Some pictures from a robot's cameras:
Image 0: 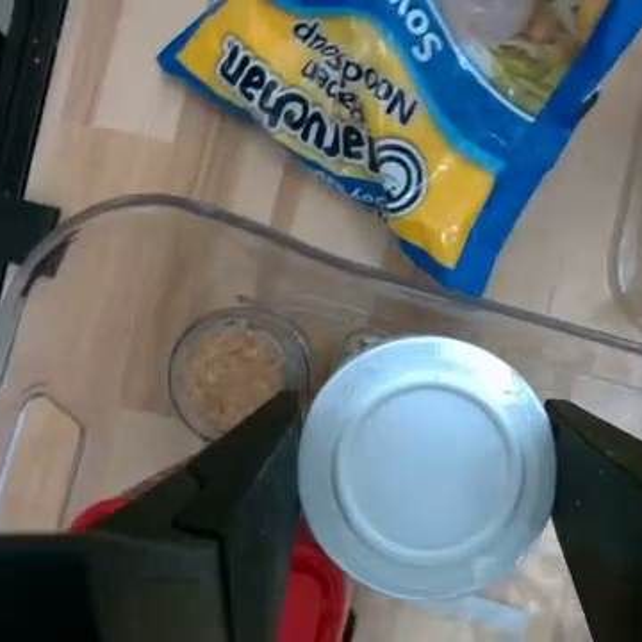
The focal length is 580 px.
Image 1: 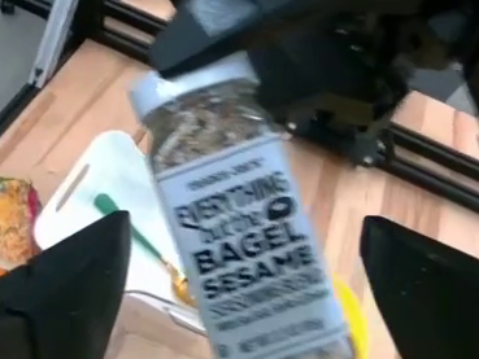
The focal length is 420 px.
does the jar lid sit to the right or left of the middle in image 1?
left
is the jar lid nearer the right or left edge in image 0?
right
